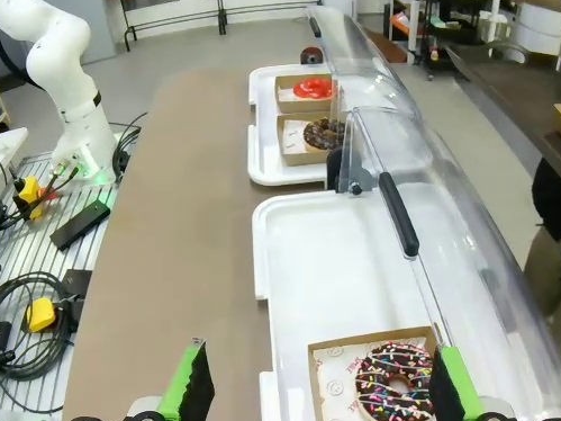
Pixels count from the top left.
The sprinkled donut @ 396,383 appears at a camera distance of 0.4 m.
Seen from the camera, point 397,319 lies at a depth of 0.5 m.
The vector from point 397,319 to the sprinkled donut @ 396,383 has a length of 0.1 m.
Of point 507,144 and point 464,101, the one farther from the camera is point 464,101.
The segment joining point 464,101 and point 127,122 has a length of 2.3 m.
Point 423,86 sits 2.8 m from the camera.
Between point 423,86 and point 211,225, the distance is 2.6 m.
